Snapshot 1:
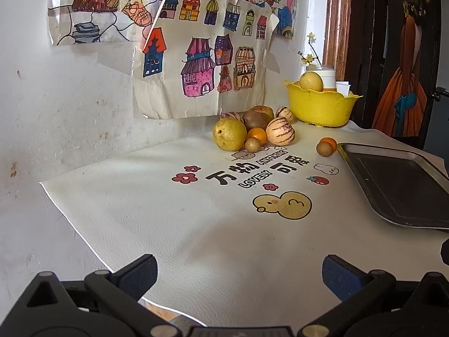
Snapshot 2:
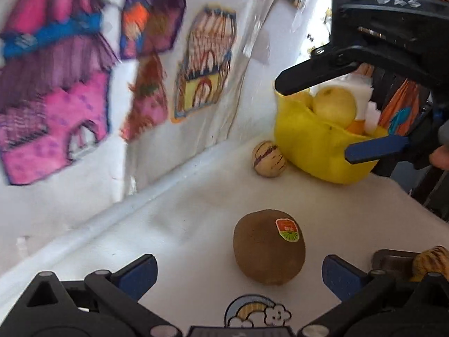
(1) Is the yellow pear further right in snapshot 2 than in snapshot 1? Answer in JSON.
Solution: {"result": "yes"}
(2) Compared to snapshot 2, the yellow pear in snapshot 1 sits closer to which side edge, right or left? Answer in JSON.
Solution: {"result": "left"}
